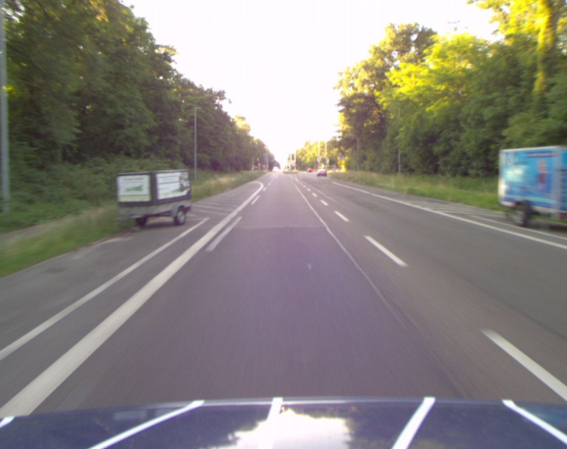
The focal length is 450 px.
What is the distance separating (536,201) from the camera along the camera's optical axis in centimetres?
1149

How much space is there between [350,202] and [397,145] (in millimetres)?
27751

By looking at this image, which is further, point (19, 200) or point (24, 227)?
point (19, 200)

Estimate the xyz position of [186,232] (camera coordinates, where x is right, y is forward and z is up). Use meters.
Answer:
(-2.69, 12.44, -0.18)

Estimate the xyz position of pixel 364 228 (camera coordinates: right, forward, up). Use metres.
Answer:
(2.16, 12.16, -0.07)

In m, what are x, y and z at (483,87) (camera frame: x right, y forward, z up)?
(13.12, 28.79, 9.04)

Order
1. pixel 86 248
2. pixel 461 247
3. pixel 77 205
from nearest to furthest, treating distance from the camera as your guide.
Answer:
pixel 461 247 < pixel 86 248 < pixel 77 205

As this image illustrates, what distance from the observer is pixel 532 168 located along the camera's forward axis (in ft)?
37.9

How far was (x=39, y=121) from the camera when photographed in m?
25.1

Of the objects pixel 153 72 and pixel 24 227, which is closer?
pixel 24 227

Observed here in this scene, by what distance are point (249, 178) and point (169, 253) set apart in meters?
48.1

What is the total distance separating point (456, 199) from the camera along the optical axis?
2198 cm

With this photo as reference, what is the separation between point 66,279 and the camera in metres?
7.51

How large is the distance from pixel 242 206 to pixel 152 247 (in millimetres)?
9758

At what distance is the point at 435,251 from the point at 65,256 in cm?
752

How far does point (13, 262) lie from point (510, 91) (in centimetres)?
2850

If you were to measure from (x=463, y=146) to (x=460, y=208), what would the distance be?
16.0m

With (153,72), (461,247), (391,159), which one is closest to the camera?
(461,247)

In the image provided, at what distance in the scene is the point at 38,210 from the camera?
16.4 metres

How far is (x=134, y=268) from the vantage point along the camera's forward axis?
8056 mm

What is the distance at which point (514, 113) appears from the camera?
26280 millimetres

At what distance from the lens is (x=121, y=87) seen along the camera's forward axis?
3763cm

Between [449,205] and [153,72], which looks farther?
[153,72]
